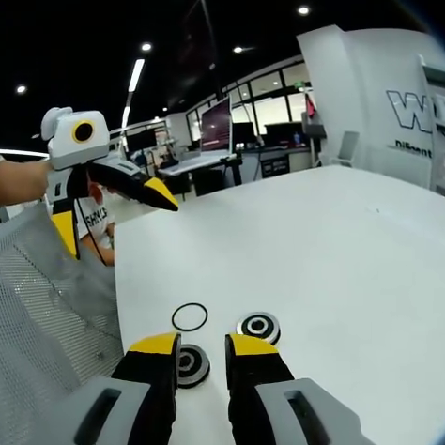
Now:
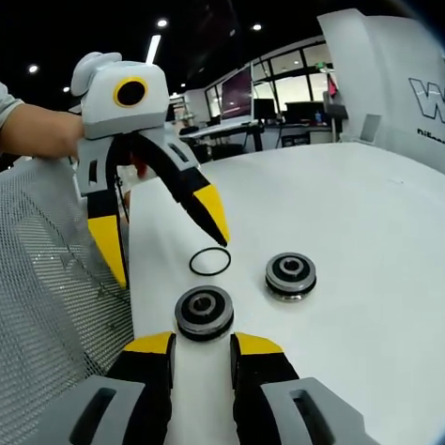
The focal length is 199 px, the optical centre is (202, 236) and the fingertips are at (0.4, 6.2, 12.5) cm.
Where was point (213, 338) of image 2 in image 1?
[194, 386]
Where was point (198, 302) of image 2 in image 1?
[180, 360]
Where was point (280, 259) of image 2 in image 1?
[248, 319]
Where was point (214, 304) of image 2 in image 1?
[193, 361]
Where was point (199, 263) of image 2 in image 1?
[180, 319]
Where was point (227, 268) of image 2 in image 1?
[204, 323]
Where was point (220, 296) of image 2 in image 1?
[198, 354]
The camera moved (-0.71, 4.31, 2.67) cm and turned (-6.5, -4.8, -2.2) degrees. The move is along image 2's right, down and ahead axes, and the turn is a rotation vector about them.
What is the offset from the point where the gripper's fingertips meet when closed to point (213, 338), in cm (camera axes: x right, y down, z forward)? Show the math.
Same point in image 1: (194, 386)
Lens distortion: too large to triangulate
Depth by eye ≈ 12.4 cm
Right of the camera ≈ 0.7 cm
Down from the camera ≈ 7.0 cm
From the fingertips = (right, down, depth) - fingertips = (0.7, 7.0, 12.4) - (0.4, 6.2, 12.5) = (0.3, 0.8, -0.1) cm
Between the fingers? yes
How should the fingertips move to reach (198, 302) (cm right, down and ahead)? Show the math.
Same point in image 1: (180, 360)
Lens distortion: too large to triangulate
Depth by eye ≈ 13.9 cm
Right of the camera ≈ -0.3 cm
Down from the camera ≈ 4.8 cm
From the fingertips = (right, down, depth) - fingertips = (-0.3, 4.8, 13.9) - (0.4, 6.2, 12.5) = (-0.7, -1.4, 1.4) cm
Between the fingers? maybe
